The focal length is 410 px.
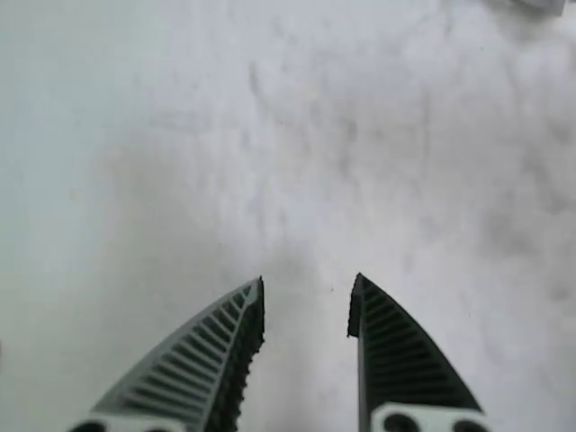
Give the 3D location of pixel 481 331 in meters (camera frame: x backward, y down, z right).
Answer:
(-0.137, 0.040, 0.067)

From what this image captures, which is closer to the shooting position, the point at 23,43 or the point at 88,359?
the point at 88,359

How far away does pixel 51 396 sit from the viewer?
17.7cm

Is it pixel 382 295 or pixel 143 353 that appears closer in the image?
pixel 382 295

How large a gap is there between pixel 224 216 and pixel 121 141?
0.060 metres

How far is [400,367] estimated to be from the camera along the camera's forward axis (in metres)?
0.093

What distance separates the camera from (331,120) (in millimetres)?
156

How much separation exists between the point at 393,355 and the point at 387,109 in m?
0.091

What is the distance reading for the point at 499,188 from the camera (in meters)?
0.139

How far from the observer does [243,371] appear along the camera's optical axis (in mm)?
102

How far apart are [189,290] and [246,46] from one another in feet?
0.335

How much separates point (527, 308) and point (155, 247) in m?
0.139

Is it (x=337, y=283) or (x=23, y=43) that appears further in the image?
(x=23, y=43)

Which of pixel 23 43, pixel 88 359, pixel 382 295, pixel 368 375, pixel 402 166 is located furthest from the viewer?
pixel 23 43

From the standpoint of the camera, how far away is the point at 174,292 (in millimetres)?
167

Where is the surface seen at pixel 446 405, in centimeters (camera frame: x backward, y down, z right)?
(-8.1, 3.8, 3.3)

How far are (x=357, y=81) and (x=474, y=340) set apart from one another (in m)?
0.100

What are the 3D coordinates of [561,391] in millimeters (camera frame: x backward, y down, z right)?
(-129, 57, 90)

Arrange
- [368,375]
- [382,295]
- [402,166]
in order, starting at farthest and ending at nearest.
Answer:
[402,166]
[382,295]
[368,375]

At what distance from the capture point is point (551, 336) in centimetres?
13.1

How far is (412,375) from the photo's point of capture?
9.0 centimetres

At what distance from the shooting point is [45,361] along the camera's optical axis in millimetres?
179

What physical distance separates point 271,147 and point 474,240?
8.1 centimetres
